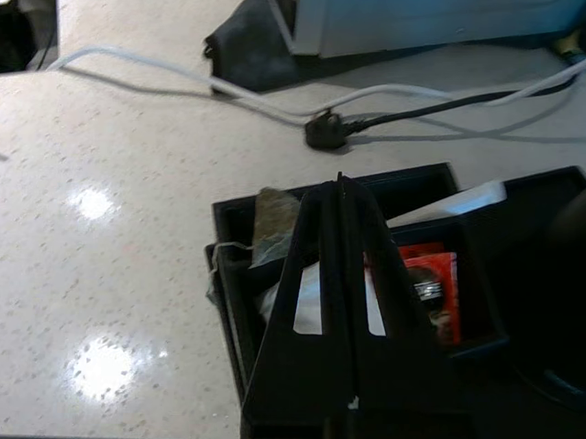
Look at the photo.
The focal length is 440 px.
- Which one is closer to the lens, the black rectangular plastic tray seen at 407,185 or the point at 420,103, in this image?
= black rectangular plastic tray seen at 407,185
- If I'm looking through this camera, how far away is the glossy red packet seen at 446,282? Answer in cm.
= 31.0
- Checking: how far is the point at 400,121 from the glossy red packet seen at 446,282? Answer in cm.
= 21.1
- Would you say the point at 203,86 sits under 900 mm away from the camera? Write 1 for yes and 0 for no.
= 1
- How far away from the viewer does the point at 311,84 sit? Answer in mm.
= 482
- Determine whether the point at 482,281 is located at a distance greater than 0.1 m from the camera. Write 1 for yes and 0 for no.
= 1
